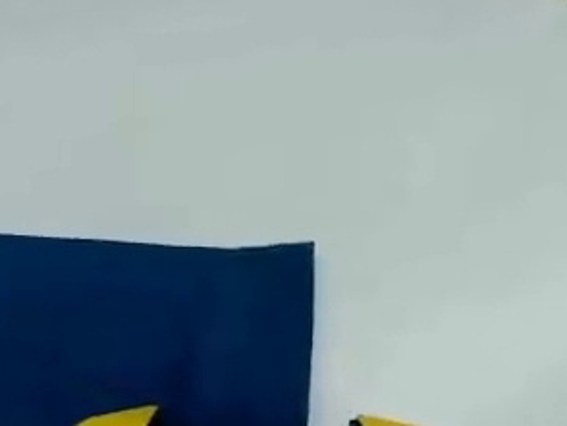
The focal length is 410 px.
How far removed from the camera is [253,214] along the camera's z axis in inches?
7.11

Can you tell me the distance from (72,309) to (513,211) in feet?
0.693

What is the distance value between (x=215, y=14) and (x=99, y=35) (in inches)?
4.41

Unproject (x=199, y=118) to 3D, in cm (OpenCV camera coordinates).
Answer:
(-4.8, -5.6, 23.0)

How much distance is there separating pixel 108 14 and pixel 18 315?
1.166ft

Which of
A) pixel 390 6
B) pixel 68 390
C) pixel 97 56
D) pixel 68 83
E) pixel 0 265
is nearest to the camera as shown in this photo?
pixel 68 390

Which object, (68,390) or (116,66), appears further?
(116,66)

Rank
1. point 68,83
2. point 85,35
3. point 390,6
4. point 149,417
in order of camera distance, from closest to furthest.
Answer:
point 149,417, point 68,83, point 85,35, point 390,6

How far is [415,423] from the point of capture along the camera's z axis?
0.120 metres

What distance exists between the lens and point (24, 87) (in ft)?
0.888

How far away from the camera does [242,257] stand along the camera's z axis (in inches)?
6.40

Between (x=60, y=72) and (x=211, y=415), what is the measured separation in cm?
29.3

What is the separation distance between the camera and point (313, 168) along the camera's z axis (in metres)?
0.202

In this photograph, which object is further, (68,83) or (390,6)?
(390,6)

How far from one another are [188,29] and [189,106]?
13.3 centimetres

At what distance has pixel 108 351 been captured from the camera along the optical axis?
0.434 feet

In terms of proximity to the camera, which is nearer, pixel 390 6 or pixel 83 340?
pixel 83 340

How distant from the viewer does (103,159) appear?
0.676 feet

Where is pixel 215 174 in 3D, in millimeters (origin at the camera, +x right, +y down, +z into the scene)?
(-33, -19, 198)

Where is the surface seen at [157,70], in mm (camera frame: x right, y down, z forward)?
(-90, -105, 273)

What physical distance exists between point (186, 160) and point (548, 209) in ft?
0.647

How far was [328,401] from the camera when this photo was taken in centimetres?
12.6

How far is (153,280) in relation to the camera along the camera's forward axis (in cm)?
15.4
